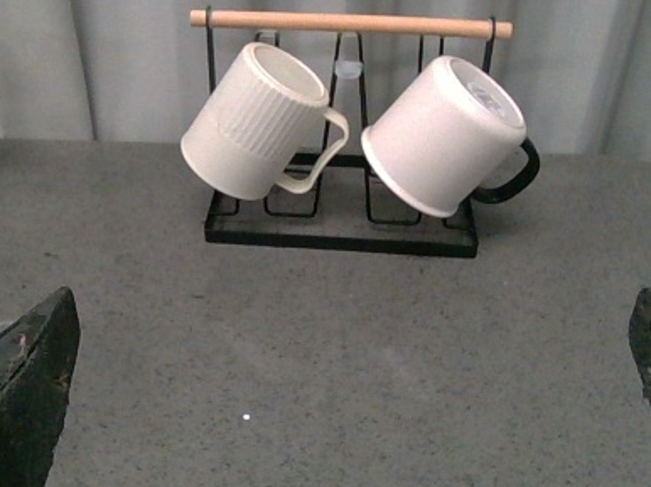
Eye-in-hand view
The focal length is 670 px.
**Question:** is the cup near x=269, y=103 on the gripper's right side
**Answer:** No.

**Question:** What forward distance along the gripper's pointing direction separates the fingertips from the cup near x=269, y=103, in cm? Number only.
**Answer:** 35.1

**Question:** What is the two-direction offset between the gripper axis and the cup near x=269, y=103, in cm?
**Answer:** left 2.2, then down 13.6

